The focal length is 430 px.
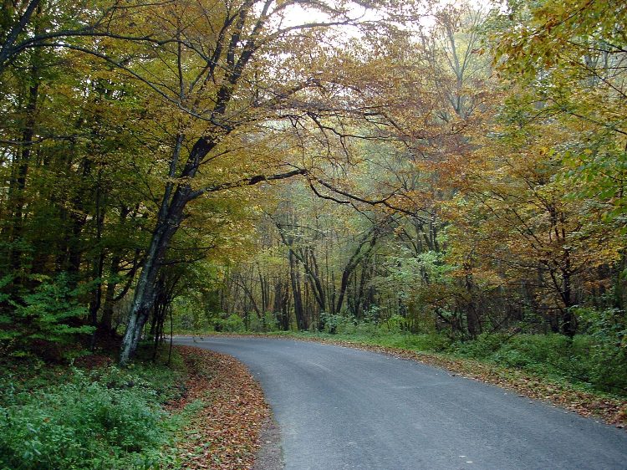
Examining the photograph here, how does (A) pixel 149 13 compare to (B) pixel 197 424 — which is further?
(A) pixel 149 13

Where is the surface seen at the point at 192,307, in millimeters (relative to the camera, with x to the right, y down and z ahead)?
(-4334, 2594, 15453)

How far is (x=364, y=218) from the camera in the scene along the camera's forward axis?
24.9 m

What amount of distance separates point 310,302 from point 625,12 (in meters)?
37.4

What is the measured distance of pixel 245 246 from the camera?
13852mm

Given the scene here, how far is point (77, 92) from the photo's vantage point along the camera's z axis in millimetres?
11719

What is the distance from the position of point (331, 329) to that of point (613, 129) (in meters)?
22.3

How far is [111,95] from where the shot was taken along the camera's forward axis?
12055mm

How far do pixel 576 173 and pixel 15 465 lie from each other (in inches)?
282

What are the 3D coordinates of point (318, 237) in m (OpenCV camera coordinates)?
(0.40, 0.22, 31.75)

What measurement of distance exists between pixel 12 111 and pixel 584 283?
1551cm

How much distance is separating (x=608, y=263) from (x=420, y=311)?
6.43 metres

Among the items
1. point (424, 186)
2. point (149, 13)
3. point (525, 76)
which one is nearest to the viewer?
point (525, 76)

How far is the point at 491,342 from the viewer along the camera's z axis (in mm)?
14367

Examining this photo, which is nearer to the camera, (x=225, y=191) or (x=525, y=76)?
(x=525, y=76)

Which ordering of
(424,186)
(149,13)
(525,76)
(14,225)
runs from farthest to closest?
(424,186)
(14,225)
(149,13)
(525,76)

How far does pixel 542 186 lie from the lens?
36.0 feet

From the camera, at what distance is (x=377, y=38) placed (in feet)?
30.2

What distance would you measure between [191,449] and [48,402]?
84.9 inches

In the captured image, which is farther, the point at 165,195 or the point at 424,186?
the point at 424,186

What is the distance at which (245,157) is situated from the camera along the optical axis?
11.5 meters

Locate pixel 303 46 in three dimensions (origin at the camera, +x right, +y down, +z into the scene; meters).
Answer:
(-0.23, -4.11, 9.40)

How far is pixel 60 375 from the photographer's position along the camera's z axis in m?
8.71
